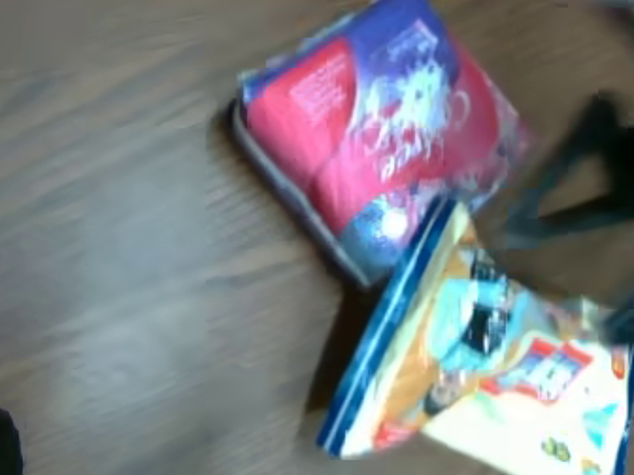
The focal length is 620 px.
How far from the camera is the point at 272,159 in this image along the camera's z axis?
0.308 metres

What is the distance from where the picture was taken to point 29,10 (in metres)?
0.315

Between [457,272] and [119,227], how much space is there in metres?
0.169

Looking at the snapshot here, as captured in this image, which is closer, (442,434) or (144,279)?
(144,279)

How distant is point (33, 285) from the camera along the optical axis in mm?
291

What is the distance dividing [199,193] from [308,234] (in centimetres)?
6.5

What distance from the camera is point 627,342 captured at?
0.724 feet

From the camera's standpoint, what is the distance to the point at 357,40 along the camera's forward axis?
313 mm

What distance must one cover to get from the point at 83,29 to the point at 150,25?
0.114 feet

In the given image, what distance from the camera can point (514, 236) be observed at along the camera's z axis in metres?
0.286

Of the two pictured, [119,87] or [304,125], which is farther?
[119,87]

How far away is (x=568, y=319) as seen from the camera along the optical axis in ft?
1.075

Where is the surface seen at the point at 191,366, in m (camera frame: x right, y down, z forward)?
(-0.063, 0.065, 0.310)

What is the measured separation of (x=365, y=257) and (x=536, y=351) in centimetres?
10.0

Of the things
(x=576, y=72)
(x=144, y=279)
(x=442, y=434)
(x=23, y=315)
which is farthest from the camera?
(x=576, y=72)

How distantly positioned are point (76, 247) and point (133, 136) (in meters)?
0.065

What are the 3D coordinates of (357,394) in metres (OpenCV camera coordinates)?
(0.019, 0.075, 0.292)

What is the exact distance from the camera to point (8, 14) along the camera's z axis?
0.311 metres

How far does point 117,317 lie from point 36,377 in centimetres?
4.4

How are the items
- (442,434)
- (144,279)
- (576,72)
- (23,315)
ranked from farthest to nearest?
(576,72) > (442,434) > (144,279) > (23,315)

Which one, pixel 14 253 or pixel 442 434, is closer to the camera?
pixel 14 253

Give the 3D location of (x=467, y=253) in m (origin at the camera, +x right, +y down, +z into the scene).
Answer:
(0.073, 0.008, 0.296)

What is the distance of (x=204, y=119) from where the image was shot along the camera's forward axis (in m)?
0.338
